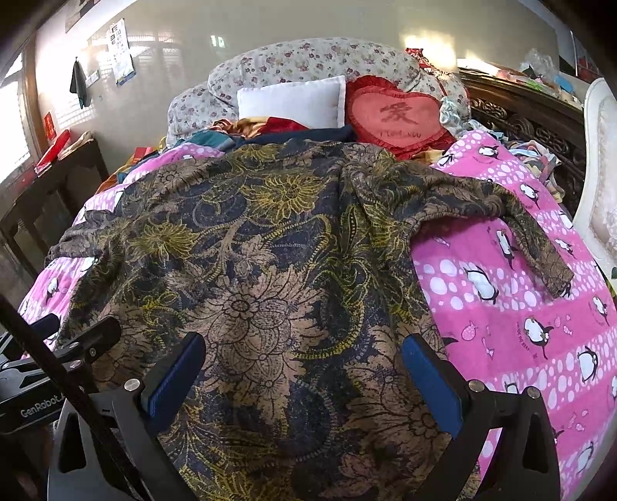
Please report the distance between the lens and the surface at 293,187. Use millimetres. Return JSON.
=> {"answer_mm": 275}
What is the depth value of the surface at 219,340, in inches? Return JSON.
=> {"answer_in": 7.0}
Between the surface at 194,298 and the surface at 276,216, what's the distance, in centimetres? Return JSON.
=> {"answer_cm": 12.7}
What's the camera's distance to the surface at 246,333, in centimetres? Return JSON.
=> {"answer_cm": 19.3}
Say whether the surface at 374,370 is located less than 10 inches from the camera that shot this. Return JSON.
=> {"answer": true}
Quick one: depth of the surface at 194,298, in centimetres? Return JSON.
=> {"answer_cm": 21.8}
